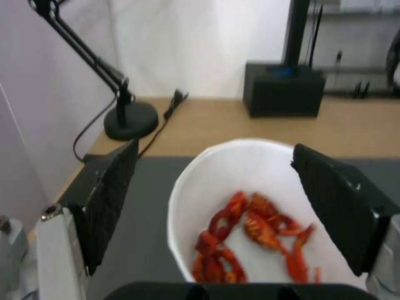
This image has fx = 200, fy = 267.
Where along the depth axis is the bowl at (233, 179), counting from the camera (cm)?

I'd estimate 33.6 centimeters.

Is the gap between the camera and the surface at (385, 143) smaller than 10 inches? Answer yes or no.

no

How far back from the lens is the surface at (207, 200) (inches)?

Maybe 12.5 inches.

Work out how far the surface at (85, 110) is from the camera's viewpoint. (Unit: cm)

The camera is 72.7 centimeters from the surface at (85, 110).

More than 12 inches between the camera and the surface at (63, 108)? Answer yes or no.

yes

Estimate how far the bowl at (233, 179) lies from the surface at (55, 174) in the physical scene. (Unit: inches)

Just about 32.5 inches.

